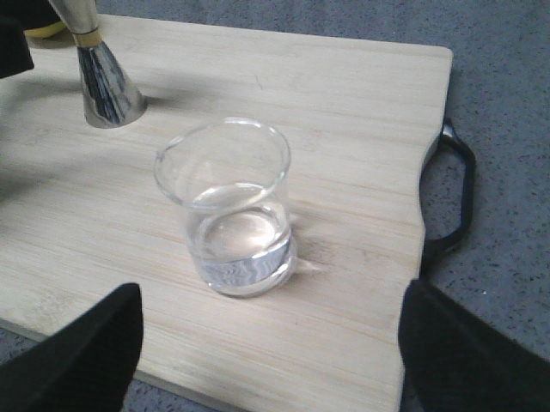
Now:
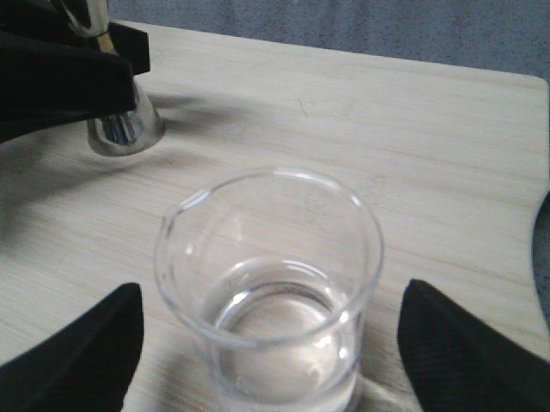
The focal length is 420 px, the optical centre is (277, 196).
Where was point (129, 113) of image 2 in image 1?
[117, 93]
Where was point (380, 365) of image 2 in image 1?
[309, 250]
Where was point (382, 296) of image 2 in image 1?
[313, 210]
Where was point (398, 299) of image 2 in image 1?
[325, 211]
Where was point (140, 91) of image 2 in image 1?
[124, 74]
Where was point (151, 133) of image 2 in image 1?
[136, 109]
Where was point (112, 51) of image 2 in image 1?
[101, 43]
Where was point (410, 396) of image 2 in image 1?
[327, 265]
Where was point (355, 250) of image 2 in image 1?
[296, 182]
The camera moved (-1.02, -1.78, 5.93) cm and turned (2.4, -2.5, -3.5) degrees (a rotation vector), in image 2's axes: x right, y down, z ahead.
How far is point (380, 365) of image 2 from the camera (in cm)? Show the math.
Same point in image 1: (309, 250)
Lens distortion: small
Corrected for the turn = (309, 250) rotated by (-2.4, 2.5, 3.5) degrees = (324, 271)
Parallax in y = 271 - 365 = -94 px
Pixels from centre = 271 - 196 = 75 px
Depth = (focal length * move down - pixels from centre * move ahead) / parallax = (420 * (-1.78) - 75 * 5.93) / (-94) = (-747.6 - 444.75) / (-94) = -1192.35 / (-94) = 12.7 cm
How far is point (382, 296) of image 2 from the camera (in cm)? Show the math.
Same point in image 1: (313, 210)
Lens distortion: small
Corrected for the turn = (313, 210) rotated by (-2.4, 2.5, 3.5) degrees = (330, 230)
Parallax in y = 230 - 296 = -66 px
Pixels from centre = 230 - 196 = 34 px
Depth = (focal length * move down - pixels from centre * move ahead) / parallax = (420 * (-1.78) - 34 * 5.93) / (-66) = (-747.6 - 201.62) / (-66) = -949.22 / (-66) = 14.4 cm
